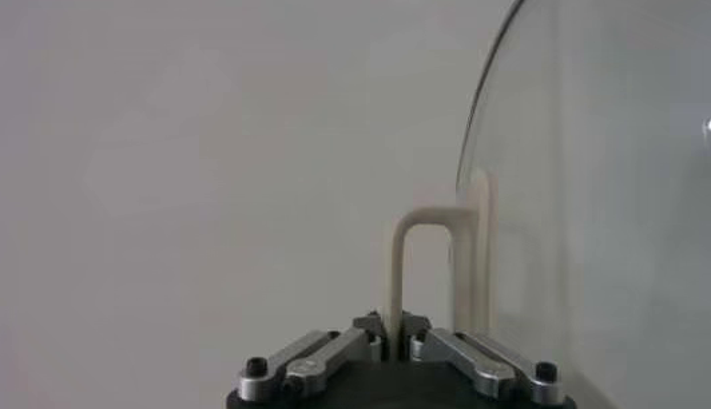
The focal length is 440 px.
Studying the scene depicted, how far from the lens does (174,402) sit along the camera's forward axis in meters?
0.645

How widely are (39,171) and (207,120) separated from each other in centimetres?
25.8

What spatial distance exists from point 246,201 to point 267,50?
0.659 ft

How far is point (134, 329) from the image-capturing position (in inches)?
25.16

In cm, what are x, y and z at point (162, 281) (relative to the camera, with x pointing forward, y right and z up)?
(62.7, -27.2, -10.8)

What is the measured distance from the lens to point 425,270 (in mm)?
590

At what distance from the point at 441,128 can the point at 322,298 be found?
0.279 meters

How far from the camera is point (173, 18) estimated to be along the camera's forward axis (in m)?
0.589

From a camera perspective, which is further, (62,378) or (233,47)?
(62,378)

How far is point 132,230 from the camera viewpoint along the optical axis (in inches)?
24.57

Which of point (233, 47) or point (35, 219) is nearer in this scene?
point (233, 47)

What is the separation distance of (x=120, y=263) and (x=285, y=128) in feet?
1.000

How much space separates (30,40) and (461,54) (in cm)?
58.3

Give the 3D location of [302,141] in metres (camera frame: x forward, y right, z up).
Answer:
(0.588, -0.069, 0.084)

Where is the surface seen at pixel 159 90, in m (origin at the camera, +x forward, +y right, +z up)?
(0.601, -0.262, 0.153)

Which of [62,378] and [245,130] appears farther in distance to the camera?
[62,378]

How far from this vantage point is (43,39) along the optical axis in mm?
612

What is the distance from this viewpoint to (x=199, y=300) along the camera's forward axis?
624 mm

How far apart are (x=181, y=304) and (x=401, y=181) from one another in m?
0.355

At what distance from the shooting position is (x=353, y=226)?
593 mm

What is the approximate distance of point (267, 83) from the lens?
0.585 meters
